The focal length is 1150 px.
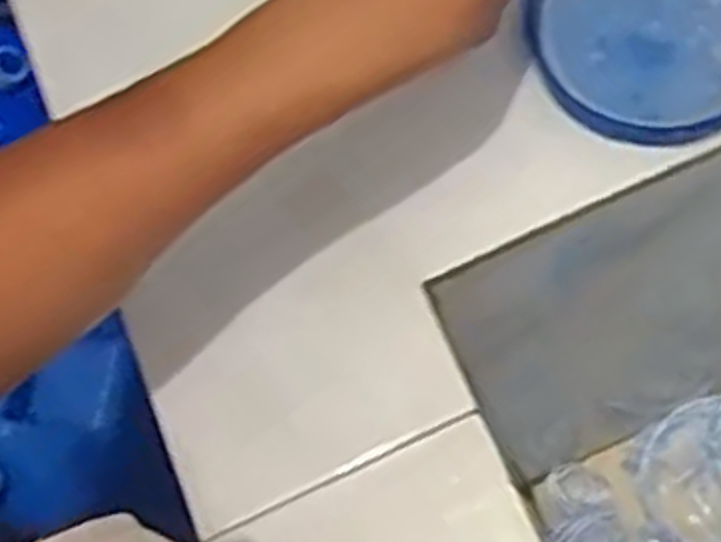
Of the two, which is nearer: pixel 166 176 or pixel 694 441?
pixel 166 176

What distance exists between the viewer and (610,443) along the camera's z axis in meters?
0.892

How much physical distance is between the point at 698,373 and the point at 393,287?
1.383 feet

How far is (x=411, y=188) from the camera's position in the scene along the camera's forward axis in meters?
0.550

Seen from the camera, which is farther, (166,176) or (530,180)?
(530,180)

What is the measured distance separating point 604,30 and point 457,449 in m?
0.217

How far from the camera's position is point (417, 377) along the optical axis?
522 mm

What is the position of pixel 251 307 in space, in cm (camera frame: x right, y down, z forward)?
(-4.9, 1.7, 54.2)

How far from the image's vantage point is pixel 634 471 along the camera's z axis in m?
0.885

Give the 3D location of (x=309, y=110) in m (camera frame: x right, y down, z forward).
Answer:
(-0.018, -0.058, 0.422)

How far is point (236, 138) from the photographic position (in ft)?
1.369

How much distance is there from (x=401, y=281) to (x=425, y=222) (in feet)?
0.104

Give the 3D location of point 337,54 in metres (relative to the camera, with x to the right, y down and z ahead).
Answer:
(-0.008, -0.078, 0.420)

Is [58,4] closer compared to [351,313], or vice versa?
[351,313]

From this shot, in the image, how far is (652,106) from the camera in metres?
0.551

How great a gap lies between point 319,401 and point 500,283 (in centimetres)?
11.7

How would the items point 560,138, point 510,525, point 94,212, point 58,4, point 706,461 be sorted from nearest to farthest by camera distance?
point 94,212 → point 510,525 → point 560,138 → point 58,4 → point 706,461

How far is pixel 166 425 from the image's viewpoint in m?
0.529

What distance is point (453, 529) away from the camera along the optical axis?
50.2cm

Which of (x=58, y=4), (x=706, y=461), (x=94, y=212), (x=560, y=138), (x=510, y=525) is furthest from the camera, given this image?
(x=706, y=461)

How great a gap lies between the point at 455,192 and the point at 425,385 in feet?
0.309

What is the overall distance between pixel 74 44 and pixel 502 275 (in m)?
0.286

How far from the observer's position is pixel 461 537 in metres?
0.501
